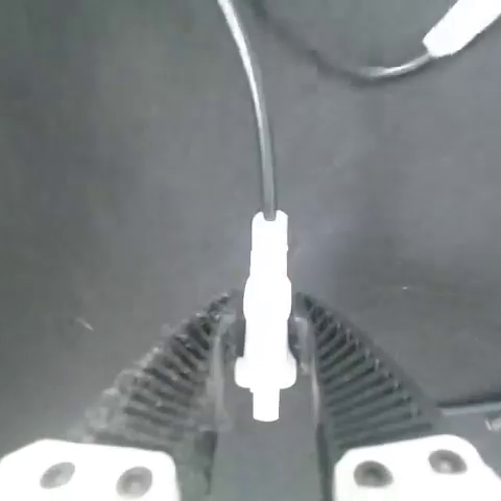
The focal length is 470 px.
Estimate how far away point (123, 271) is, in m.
0.163
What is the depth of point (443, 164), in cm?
15.0
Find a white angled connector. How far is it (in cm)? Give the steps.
Position in the image: (266, 365)
Edges: (265, 220), (265, 421)
Span in the image = 421 - 220 = 201 px
True span ≈ 5.0 cm
Distance from the camera = focal length × true span / span in the image = 470 × 5.0 / 201 = 11.7 cm
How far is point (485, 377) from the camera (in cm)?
18.1
